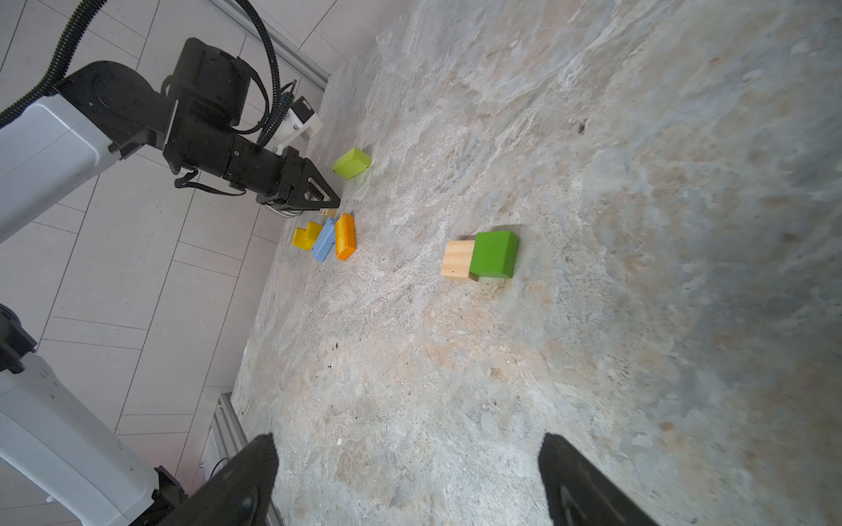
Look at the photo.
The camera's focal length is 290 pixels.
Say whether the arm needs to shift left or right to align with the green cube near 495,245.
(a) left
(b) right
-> (b)
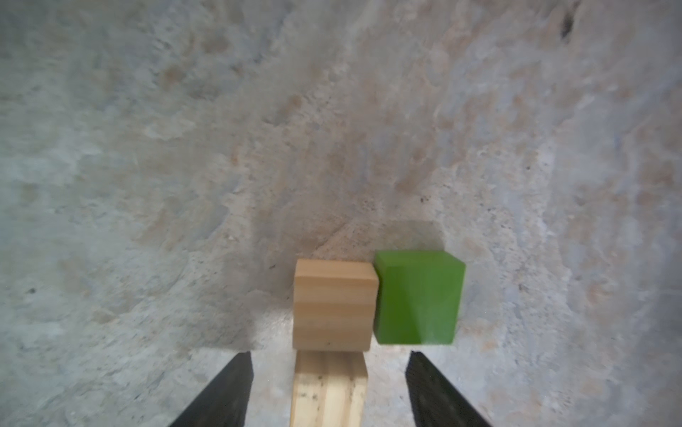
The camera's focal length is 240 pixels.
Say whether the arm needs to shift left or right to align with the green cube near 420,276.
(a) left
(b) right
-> (b)
